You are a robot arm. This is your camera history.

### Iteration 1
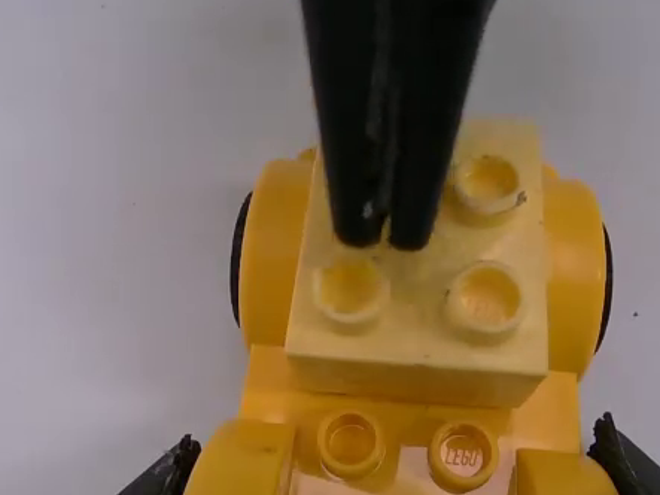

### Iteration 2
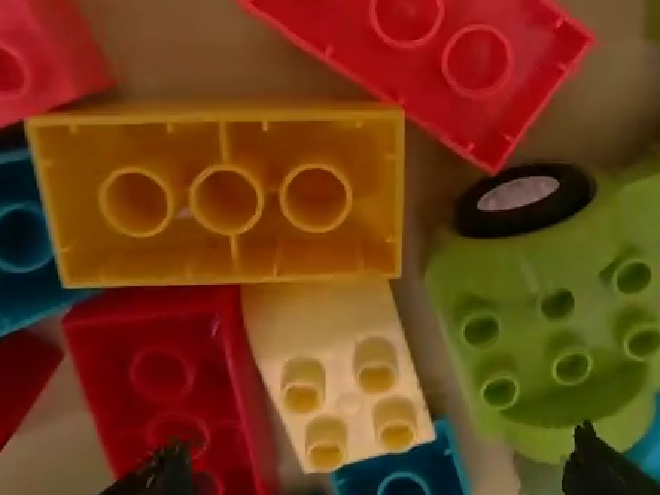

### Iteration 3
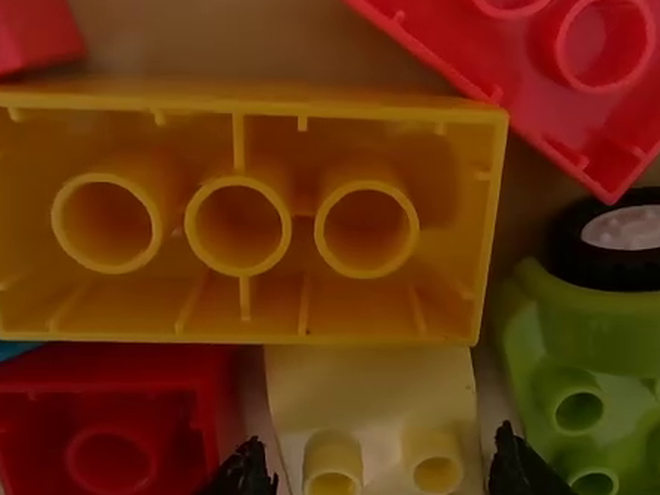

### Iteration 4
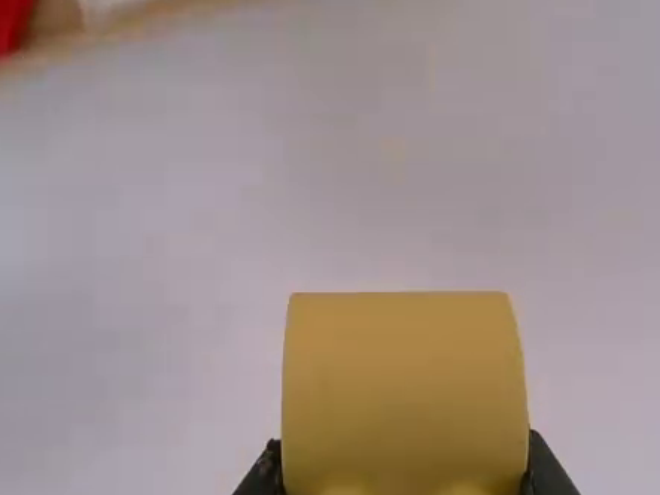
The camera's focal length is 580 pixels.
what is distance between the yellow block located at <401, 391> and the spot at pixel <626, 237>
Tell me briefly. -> Roughly 18.0 cm.
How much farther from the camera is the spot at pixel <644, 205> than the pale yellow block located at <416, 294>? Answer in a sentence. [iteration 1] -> Depth difference is 5.2 cm.
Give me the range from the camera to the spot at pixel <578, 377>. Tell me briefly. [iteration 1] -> Approximately 8.9 cm.
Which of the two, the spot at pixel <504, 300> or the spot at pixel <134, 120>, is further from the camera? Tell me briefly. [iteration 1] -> Probably the spot at pixel <134, 120>.
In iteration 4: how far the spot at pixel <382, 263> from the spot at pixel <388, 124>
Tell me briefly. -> approx 5.2 cm
